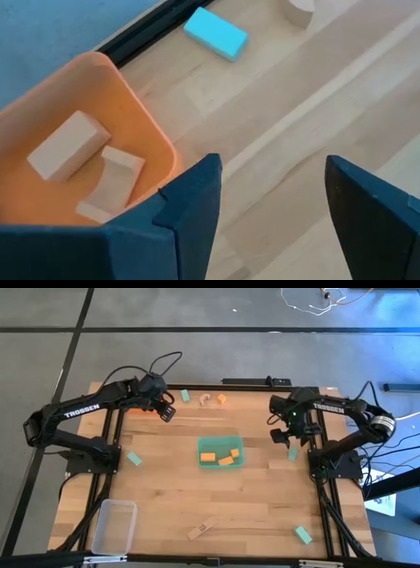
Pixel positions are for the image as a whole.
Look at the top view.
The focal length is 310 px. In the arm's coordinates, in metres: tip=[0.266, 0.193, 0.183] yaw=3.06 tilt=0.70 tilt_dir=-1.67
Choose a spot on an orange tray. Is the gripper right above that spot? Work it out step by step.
Orange tray: pixel (54, 133)
Spot straight below the gripper: (253, 206)
Error right in the image ~ -0.181 m
Error up in the image ~ 0.060 m
Image right, in the arm's axes = (cos(yaw), sin(yaw)) = (cos(3.06), sin(3.06)) = (-0.997, 0.082)
Image up, in the arm's axes = (-sin(yaw), cos(yaw)) = (-0.082, -0.997)
Move = error right * image right + error up * image up = -0.181 * (-0.997, 0.082) + 0.060 * (-0.082, -0.997) = (0.176, -0.075) m
Goal = tip + move = (0.266, 0.193) + (0.176, -0.075) = (0.442, 0.118) m
Distance to move = sqrt(0.176**2 + (-0.075)**2) = 0.191 m
Lined up (within 0.02 m)? 0.191 >= 0.02, so no
